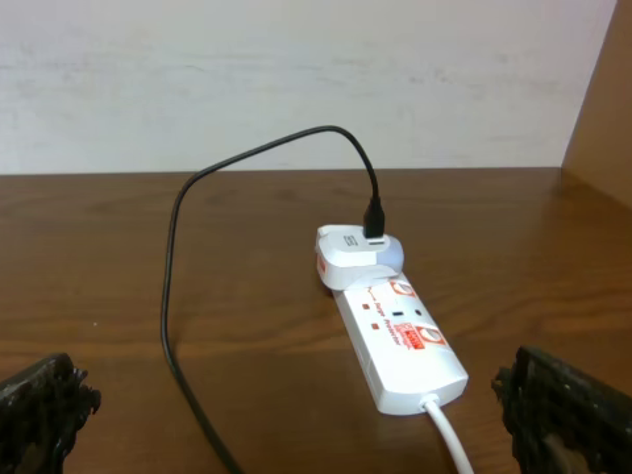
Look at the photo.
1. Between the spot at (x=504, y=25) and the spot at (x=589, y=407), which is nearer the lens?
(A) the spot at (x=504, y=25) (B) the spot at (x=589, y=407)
B
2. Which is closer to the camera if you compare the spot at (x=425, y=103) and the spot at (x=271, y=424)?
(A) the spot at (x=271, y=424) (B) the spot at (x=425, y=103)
A
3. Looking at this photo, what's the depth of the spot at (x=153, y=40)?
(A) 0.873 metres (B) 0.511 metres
B
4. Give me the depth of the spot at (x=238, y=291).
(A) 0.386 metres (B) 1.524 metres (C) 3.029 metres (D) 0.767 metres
A
